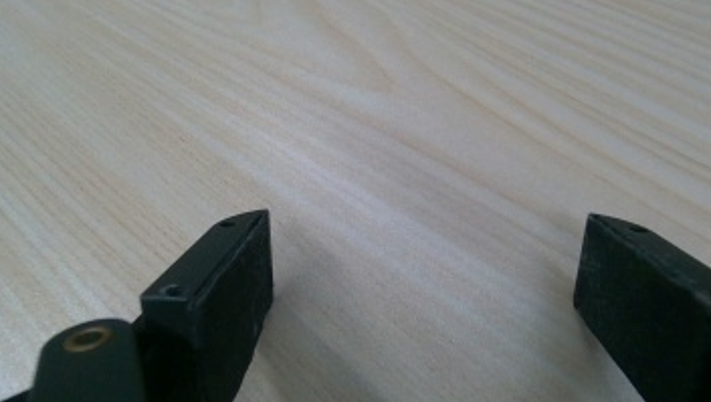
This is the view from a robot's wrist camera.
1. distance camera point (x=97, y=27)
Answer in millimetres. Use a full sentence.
In camera coordinates, point (x=97, y=27) has a depth of 161 millimetres.
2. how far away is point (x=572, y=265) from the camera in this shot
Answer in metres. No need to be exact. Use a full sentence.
Looking through the camera, point (x=572, y=265) is about 0.11 metres away.
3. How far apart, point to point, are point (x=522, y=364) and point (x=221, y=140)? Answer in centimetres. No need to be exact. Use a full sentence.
From point (x=522, y=364) to point (x=221, y=140) it is 10 centimetres.
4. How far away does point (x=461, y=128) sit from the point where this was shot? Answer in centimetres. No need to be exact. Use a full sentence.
Point (x=461, y=128) is at a depth of 13 centimetres.
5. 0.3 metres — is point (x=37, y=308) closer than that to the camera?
Yes.
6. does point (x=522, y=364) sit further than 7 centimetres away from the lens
Yes.
